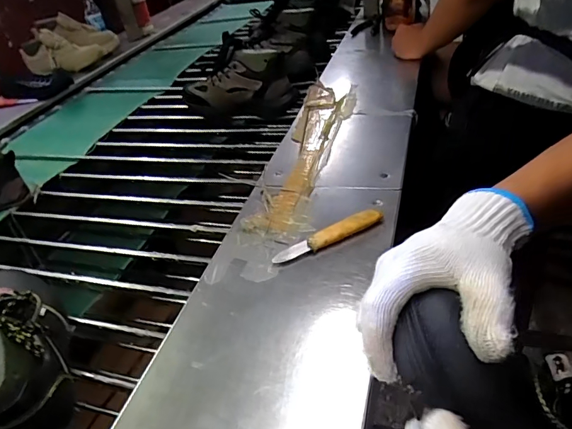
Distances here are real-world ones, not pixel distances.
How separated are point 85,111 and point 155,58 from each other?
0.454 m

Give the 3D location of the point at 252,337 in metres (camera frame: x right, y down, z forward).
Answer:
(-0.037, 0.135, 0.470)

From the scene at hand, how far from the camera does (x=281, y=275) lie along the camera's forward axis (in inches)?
21.34

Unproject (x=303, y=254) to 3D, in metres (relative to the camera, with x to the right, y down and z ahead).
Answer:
(0.023, 0.052, 0.558)

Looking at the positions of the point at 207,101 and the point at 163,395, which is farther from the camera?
the point at 207,101

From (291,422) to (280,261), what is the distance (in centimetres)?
21.0

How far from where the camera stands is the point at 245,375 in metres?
0.432

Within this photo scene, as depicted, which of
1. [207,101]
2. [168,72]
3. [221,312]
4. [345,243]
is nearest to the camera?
[221,312]

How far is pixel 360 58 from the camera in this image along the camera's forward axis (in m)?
1.152

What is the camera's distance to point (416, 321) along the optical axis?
285mm

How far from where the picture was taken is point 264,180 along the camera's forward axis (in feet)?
2.372

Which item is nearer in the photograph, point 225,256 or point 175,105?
point 225,256

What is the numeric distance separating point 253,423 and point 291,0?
49.16 inches

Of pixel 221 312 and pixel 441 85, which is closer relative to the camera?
pixel 221 312

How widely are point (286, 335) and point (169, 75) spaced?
1.216m

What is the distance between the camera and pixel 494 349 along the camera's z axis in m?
0.246

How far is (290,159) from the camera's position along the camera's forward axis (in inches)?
30.22

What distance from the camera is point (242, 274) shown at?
553 mm

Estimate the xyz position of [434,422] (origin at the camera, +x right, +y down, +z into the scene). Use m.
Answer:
(0.088, 0.123, 0.254)

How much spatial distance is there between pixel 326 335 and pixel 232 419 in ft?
0.399

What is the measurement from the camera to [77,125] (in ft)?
3.774

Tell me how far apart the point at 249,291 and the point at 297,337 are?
0.096 metres

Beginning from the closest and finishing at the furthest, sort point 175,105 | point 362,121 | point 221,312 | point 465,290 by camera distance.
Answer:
point 465,290, point 221,312, point 362,121, point 175,105
